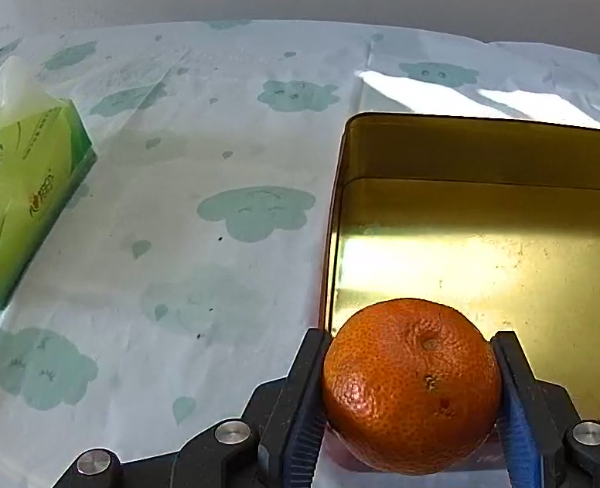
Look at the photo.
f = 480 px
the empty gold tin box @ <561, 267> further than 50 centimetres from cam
Nope.
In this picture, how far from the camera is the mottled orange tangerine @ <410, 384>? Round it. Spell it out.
Nine centimetres.
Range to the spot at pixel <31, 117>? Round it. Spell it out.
Twenty-six centimetres.
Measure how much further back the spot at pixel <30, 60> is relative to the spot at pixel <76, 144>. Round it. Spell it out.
Seventeen centimetres.
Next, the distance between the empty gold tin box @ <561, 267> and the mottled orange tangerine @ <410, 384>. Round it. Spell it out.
Nineteen centimetres.
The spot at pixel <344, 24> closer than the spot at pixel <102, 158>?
Nope.
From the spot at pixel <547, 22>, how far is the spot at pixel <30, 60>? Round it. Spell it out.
Sixty-four centimetres.
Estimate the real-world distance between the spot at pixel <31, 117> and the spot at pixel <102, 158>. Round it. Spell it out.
Seven centimetres.
